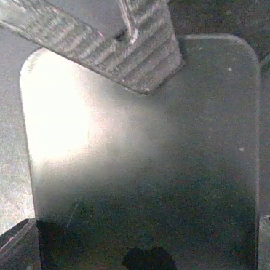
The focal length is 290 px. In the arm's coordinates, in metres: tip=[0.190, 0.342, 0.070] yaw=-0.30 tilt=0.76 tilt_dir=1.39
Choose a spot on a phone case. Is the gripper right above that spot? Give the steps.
Phone case: at (252, 3)
Going straight down, the gripper lands at: (148, 233)
Error right in the picture ≈ 0.062 m
Error up in the picture ≈ 0.138 m
Picture right, in the arm's axes = (cos(yaw), sin(yaw)) = (cos(-0.30), sin(-0.30)) = (0.955, -0.296)
Picture up, in the arm's axes = (-sin(yaw), cos(yaw)) = (0.296, 0.955)
Move = error right · picture right + error up · picture up = 0.062 · (0.955, -0.296) + 0.138 · (0.296, 0.955) = (0.100, 0.113) m
Goal = tip + move = (0.190, 0.342) + (0.100, 0.113) = (0.290, 0.455) m
Length of the move = √(0.100² + 0.113²) = 0.151 m
Lined up (within 0.02 m)? 0.151 ≥ 0.02, so no
